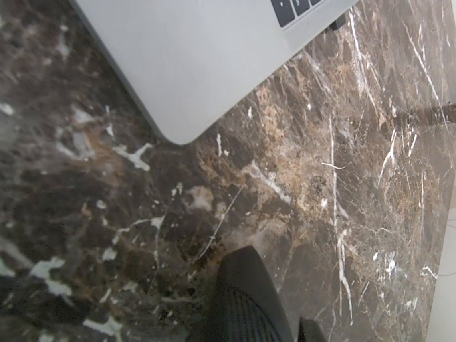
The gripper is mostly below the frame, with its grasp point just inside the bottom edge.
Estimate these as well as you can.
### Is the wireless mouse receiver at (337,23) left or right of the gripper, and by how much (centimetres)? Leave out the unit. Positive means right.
+6.1

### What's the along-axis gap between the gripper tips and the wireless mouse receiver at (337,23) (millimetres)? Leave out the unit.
170

